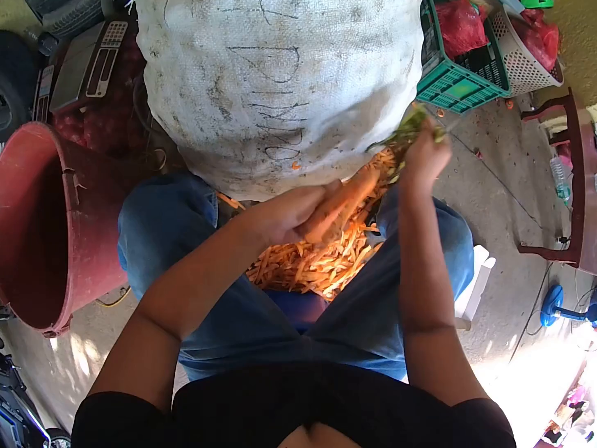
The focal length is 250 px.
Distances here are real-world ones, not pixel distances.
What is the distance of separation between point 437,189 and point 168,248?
91.5 centimetres

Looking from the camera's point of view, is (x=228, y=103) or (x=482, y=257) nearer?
(x=228, y=103)

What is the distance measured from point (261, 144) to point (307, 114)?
0.085 m

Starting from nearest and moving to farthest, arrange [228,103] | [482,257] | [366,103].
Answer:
[228,103] < [366,103] < [482,257]

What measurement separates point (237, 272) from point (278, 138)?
0.627 ft

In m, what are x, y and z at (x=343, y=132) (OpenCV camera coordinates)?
(0.070, -0.144, 0.377)

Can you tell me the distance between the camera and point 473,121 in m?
0.895

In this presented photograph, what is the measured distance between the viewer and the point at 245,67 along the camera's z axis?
238 mm

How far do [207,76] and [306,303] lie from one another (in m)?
0.718

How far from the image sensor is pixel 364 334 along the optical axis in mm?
371

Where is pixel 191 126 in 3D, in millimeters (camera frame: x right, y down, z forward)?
(-155, -139, 320)

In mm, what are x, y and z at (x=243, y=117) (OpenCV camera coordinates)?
(-72, -137, 303)

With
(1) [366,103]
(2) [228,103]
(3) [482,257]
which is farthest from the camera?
(3) [482,257]

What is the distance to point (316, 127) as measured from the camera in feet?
1.125

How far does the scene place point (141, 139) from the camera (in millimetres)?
738

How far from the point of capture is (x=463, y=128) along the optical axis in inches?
35.10

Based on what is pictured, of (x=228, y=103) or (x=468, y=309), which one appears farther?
(x=468, y=309)

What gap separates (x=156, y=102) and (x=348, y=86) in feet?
0.902

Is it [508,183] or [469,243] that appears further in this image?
[508,183]

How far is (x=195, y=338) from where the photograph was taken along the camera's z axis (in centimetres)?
33.3

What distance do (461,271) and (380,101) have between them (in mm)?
305

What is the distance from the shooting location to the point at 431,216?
302 millimetres

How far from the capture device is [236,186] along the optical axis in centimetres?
48.8
